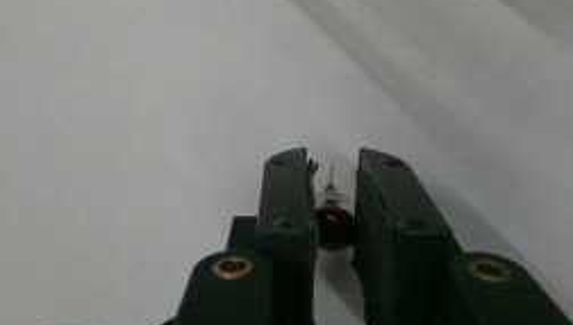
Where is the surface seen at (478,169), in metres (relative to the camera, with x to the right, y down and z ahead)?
(0.047, 0.002, 0.120)

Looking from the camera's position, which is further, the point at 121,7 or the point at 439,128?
the point at 121,7

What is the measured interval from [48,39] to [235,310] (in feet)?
0.405

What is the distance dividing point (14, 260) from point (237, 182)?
63mm

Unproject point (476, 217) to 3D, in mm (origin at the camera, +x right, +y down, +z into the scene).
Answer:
(45, 13, 117)

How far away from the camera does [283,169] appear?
0.306ft

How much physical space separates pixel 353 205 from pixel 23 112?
104 mm

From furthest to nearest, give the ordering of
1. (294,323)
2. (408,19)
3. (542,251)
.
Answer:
(408,19)
(542,251)
(294,323)

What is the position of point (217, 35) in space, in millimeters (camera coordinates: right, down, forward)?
(-20, -37, 141)

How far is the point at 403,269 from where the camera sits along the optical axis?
0.071m

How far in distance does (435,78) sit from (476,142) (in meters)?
0.020

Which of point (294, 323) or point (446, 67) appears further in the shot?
point (446, 67)

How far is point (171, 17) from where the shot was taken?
5.70 inches

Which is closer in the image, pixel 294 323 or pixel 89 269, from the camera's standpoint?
pixel 294 323

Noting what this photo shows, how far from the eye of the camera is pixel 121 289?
0.125 m

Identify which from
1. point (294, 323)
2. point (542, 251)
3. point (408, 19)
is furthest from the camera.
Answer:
point (408, 19)

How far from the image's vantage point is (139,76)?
0.141 meters

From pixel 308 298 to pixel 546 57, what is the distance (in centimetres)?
9.4

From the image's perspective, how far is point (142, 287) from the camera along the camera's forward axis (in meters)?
0.124

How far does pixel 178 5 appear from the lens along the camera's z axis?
145mm

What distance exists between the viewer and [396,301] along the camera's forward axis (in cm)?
7.2

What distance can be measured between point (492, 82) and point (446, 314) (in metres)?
0.075

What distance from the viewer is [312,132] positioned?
0.129 meters
